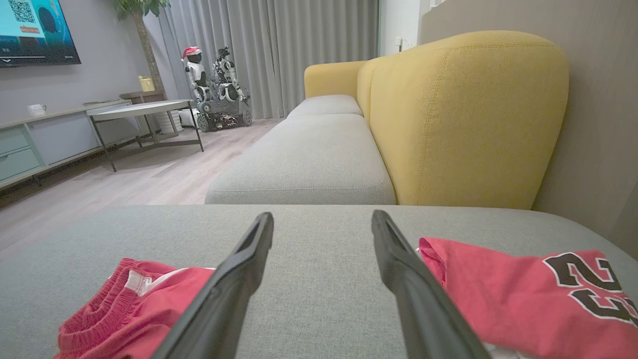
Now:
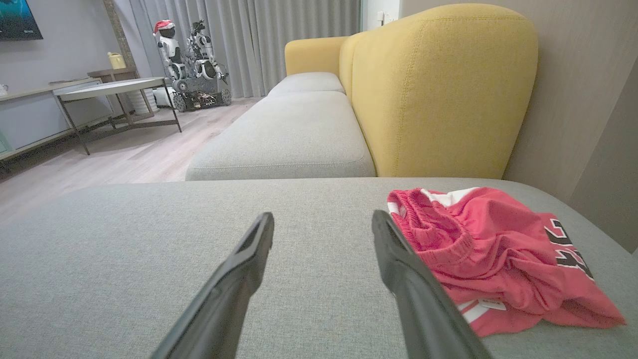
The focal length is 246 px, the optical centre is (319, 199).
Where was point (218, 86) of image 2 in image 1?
[239, 108]
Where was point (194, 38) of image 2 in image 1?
[219, 63]
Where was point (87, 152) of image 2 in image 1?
[114, 169]
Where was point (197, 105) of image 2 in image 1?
[219, 126]
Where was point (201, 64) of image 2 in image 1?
[225, 87]
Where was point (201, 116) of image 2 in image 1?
[223, 136]
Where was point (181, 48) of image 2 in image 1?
[207, 72]
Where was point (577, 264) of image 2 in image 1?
[630, 317]
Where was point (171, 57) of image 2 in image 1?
[197, 80]
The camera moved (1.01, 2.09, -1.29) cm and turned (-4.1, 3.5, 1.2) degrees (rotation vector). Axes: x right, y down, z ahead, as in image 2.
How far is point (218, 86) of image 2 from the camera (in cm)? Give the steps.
In image 1: (239, 108)
Lens distortion: small
Without the rotation = (239, 108) rotated by (4.1, -3.5, -1.2) degrees = (217, 87)
Parallax in x = 217 - 218 = -1 px, too small to triangulate
Depth by eye ≈ 318.9 cm
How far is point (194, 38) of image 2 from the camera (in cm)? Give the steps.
In image 1: (219, 63)
Lens distortion: small
Without the rotation = (219, 63) rotated by (4.1, -3.5, -1.2) degrees = (193, 37)
Parallax in x = 193 - 194 = -1 px, too small to triangulate
Depth by eye ≈ 296.1 cm
